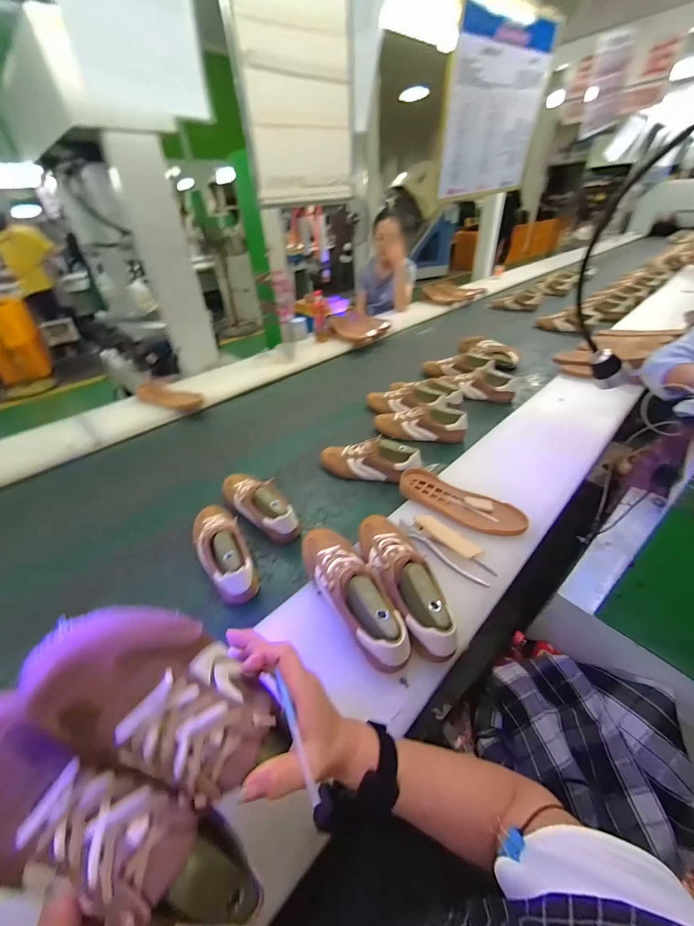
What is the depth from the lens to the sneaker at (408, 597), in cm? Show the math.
Edges: (369, 516), (452, 657)
Actual span parallel to the image plane ≈ 25.8 cm
Span in the image = √((452 − 369)² + (657 − 516)²) = 164 px
Focal length ≈ 340 px
Depth = focal length × actual span / span in the image = 340 × 25.8 / 164 = 53.5 cm
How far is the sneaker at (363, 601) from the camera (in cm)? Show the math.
Edges: (308, 531), (404, 666)
Actual span parallel to the image plane ≈ 25.4 cm
Span in the image = √((404 − 308)² + (666 − 531)²) = 166 px
Depth = focal length × actual span / span in the image = 340 × 25.4 / 166 = 52.0 cm
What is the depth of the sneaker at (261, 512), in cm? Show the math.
Edges: (227, 477), (300, 533)
Actual span parallel to the image plane ≈ 21.2 cm
Span in the image = √((300 − 227)² + (533 − 477)²) = 92 px
Depth = focal length × actual span / span in the image = 340 × 21.2 / 92 = 78.3 cm
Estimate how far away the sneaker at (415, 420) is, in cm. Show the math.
Edges: (374, 419), (468, 425)
Actual span parallel to the image plane ≈ 27.5 cm
Span in the image = √((468 − 374)² + (425 − 419)²) = 94 px
Depth = focal length × actual span / span in the image = 340 × 27.5 / 94 = 99.5 cm
